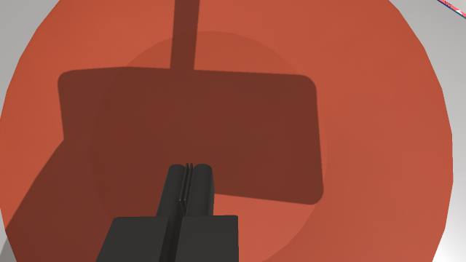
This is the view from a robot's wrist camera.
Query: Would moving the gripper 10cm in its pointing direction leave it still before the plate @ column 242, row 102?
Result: no
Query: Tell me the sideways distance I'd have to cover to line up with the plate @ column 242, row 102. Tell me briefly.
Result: From here, 2.5cm right.
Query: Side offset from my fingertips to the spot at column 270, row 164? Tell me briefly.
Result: Around 4.1cm right.
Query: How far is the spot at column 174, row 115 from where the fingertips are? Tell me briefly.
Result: 5.5cm from the fingertips.
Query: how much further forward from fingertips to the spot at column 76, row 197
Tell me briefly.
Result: About 2.0cm.
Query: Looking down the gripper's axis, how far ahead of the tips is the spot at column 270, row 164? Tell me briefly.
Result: Approx. 2.5cm.
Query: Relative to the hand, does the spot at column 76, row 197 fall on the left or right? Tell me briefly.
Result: Looks like left.
